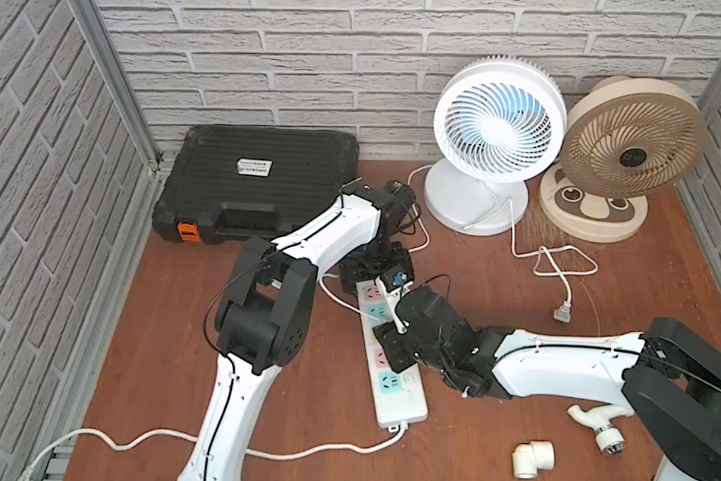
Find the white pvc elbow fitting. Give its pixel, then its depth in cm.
(529, 458), 80.8 cm
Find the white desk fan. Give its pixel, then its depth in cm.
(500, 121), 90.4 cm
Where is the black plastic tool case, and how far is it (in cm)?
(224, 184), 109.9 cm
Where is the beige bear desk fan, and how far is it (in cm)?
(628, 140), 91.8 cm
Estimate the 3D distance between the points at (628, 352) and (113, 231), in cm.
99.7
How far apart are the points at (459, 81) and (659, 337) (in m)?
0.531
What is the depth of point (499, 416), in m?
0.875
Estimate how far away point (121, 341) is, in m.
0.967
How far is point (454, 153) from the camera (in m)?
0.978
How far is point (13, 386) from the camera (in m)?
0.814
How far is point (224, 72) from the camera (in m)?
1.099
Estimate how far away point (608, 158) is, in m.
0.946
